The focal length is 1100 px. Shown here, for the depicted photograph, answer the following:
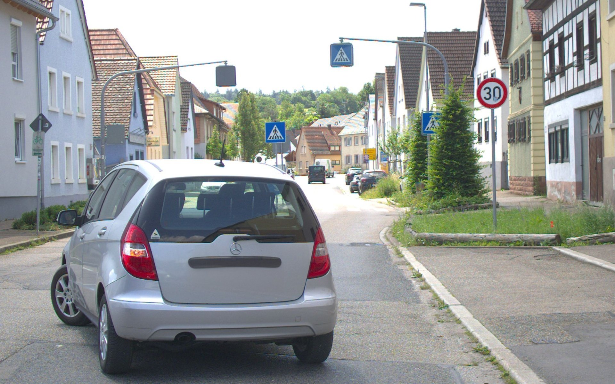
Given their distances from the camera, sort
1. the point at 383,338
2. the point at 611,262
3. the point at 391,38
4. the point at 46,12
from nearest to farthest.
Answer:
the point at 383,338 → the point at 611,262 → the point at 46,12 → the point at 391,38

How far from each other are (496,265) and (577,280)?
2.53 meters

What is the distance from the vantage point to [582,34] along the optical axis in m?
33.9

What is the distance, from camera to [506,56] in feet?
183

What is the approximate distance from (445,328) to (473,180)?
25892mm

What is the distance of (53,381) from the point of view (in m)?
7.75

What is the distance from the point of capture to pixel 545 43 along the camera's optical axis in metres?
43.4

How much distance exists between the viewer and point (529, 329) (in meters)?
10.2

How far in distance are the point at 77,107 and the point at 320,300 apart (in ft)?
111

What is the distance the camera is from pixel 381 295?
13.5 metres

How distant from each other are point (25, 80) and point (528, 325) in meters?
25.6

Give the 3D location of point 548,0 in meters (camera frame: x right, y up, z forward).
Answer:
(8.53, 6.56, 38.58)

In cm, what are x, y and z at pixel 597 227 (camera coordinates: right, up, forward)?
(512, -69, 1921)

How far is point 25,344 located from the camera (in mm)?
9536

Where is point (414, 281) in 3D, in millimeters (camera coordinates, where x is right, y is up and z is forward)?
(1496, -1277, 15079)

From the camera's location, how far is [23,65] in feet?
110

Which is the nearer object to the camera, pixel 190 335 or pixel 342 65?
pixel 190 335

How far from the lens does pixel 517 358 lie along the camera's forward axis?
29.1ft

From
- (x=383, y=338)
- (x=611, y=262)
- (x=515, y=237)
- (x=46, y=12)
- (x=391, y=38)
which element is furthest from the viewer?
(x=391, y=38)

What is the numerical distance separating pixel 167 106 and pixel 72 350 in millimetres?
55418

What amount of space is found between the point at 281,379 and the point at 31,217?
21341 millimetres

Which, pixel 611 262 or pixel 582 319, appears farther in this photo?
pixel 611 262

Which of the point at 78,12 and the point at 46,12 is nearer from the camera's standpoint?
the point at 46,12
